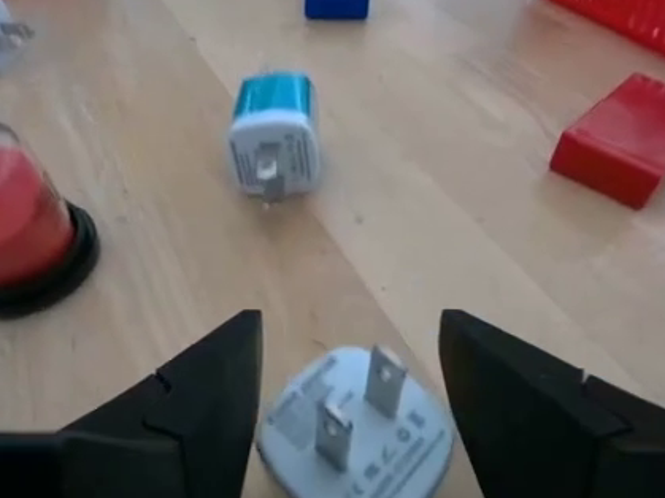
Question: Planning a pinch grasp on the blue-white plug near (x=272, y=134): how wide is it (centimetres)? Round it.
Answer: 3 centimetres

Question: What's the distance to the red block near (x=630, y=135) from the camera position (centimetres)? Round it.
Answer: 18 centimetres

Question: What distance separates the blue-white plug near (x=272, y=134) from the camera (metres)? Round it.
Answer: 0.16 metres

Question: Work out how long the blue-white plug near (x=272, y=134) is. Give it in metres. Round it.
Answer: 0.05 metres

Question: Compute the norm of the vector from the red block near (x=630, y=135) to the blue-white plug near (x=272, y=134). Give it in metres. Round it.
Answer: 0.13 metres

